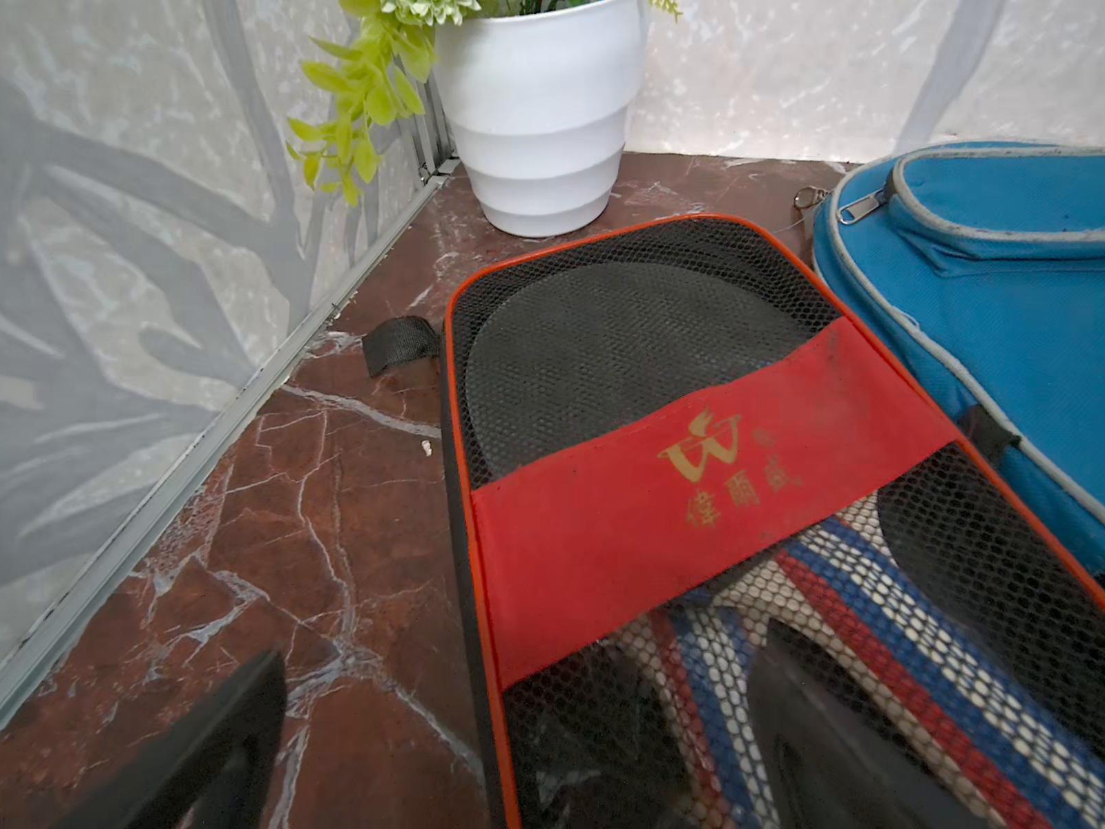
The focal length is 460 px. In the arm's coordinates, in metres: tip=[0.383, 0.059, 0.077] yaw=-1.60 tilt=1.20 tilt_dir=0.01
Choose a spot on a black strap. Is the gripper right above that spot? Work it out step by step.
Black strap: at (405, 340)
Going straight down, the gripper lands at: (528, 715)
Offset right in the image ≈ -0.061 m
Offset up in the image ≈ 0.154 m
Image right, in the arm's axes = (cos(yaw), sin(yaw)) = (cos(-1.60), sin(-1.60)) = (-0.029, -1.000)
Image up, in the arm's axes = (-sin(yaw), cos(yaw)) = (1.000, -0.029)
Move = offset right × image right + offset up × image up = -0.061 × (-0.029, -1.000) + 0.154 × (1.000, -0.029) = (0.156, 0.057) m
New position = tip + move = (0.383, 0.059) + (0.156, 0.057) = (0.539, 0.116) m
Length of the move = √(0.156² + 0.057²) = 0.166 m
Lined up (within 0.02 m)? 0.166 ≥ 0.02, so no
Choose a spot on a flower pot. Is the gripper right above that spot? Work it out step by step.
Flower pot: at (539, 79)
Going straight down, the gripper lands at: (528, 715)
Offset right in the image ≈ 0.014 m
Offset up in the image ≈ 0.238 m
Image right, in the arm's axes = (cos(yaw), sin(yaw)) = (cos(-1.60), sin(-1.60)) = (-0.029, -1.000)
Image up, in the arm's axes = (-sin(yaw), cos(yaw)) = (1.000, -0.029)
Move = offset right × image right + offset up × image up = 0.014 × (-0.029, -1.000) + 0.238 × (1.000, -0.029) = (0.238, -0.021) m
New position = tip + move = (0.383, 0.059) + (0.238, -0.021) = (0.621, 0.038) m
Length of the move = √(0.238² + (-0.021)²) = 0.239 m
Lined up (within 0.02 m)? 0.239 ≥ 0.02, so no
